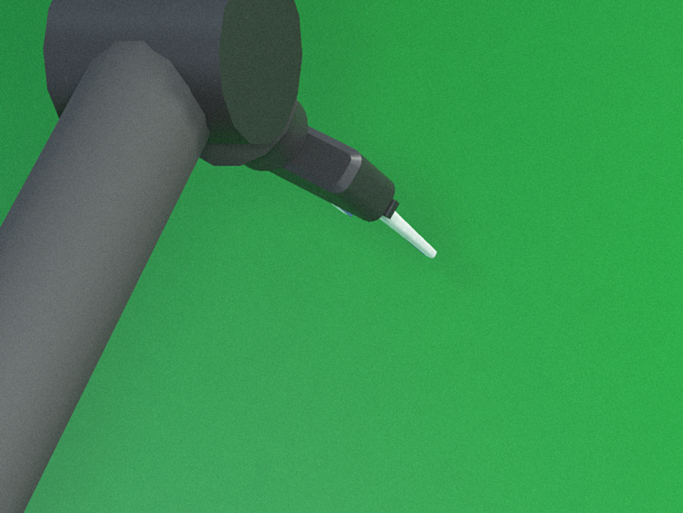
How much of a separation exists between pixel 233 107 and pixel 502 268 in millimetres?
592

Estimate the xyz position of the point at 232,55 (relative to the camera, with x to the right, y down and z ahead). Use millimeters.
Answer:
(-51, -94, 1247)

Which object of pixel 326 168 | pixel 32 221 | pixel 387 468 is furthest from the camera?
pixel 387 468

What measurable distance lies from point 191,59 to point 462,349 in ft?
1.91

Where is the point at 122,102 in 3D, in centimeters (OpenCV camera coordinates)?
(-10.1, -7.1, 122.8)

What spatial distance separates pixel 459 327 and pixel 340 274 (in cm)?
10.7

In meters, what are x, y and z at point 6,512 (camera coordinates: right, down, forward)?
(-0.139, 0.106, 1.109)

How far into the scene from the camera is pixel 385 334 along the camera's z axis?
1.81 metres

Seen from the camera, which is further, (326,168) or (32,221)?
(326,168)

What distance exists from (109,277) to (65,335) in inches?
1.65

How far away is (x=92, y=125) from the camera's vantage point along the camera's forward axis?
48.01 inches

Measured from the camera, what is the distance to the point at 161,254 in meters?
1.93

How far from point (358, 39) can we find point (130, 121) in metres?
0.78

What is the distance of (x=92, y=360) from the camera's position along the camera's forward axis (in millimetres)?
1172

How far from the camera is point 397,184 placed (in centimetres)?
189.2

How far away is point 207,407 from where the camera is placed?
182.5 centimetres

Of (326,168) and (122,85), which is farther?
(326,168)

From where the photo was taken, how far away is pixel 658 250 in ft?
5.84

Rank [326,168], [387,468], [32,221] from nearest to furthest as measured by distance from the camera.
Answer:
[32,221] → [326,168] → [387,468]

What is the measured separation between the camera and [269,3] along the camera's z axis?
1279 millimetres

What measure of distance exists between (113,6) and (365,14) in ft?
2.48

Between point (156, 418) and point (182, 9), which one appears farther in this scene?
point (156, 418)

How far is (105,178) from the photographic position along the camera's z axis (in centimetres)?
120.0
